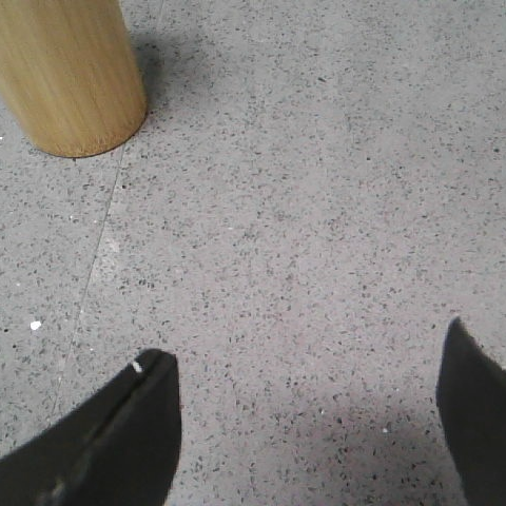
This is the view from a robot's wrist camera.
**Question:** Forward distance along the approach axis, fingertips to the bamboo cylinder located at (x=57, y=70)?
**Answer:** Roughly 7 in ahead of the tips.

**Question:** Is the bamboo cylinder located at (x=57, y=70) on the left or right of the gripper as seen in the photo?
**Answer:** My answer: left.

